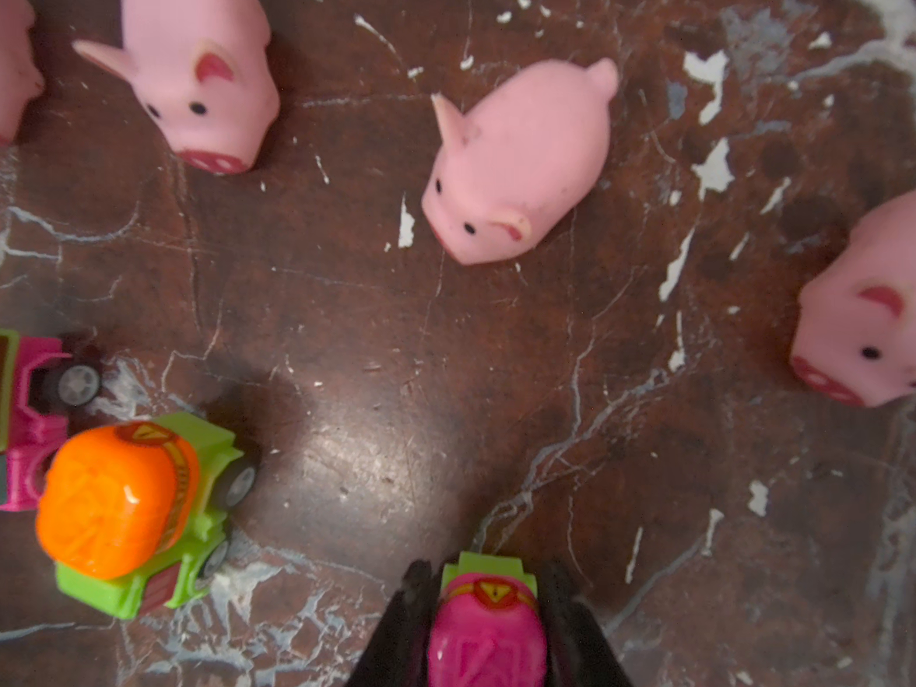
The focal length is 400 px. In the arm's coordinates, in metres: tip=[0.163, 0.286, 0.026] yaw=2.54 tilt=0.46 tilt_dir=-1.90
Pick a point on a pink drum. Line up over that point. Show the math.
Pink drum: pixel (484, 636)
Where the gripper would land: (476, 578)
Offset right in the image ≈ 0.004 m
Offset up in the image ≈ 0.001 m
Image right, in the arm's axes = (cos(yaw), sin(yaw)) = (cos(2.54), sin(2.54)) = (-0.824, 0.566)
Image up, in the arm's axes = (-sin(yaw), cos(yaw)) = (-0.566, -0.824)
Move = offset right * image right + offset up * image up = 0.004 * (-0.824, 0.566) + 0.001 * (-0.566, -0.824) = (-0.004, 0.001) m
Target = tip + move = (0.163, 0.286) + (-0.004, 0.001) = (0.159, 0.287) m
Length of the move = sqrt((-0.004)^2 + 0.001^2) = 0.004 m
Already lined up (within 0.02 m)? 0.004 < 0.02, so yes
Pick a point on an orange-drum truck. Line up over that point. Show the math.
Orange-drum truck: pixel (130, 515)
Where the gripper would land: (476, 578)
Offset right in the image ≈ -0.072 m
Offset up in the image ≈ 0.018 m
Image right, in the arm's axes = (cos(yaw), sin(yaw)) = (cos(2.54), sin(2.54)) = (-0.824, 0.566)
Image up, in the arm's axes = (-sin(yaw), cos(yaw)) = (-0.566, -0.824)
Move = offset right * image right + offset up * image up = -0.072 * (-0.824, 0.566) + 0.018 * (-0.566, -0.824) = (0.049, -0.056) m
Target = tip + move = (0.163, 0.286) + (0.049, -0.056) = (0.212, 0.230) m
Length of the move = sqrt(0.049^2 + (-0.056)^2) = 0.074 m
Already lined up (within 0.02 m)? 0.074 >= 0.02, so no
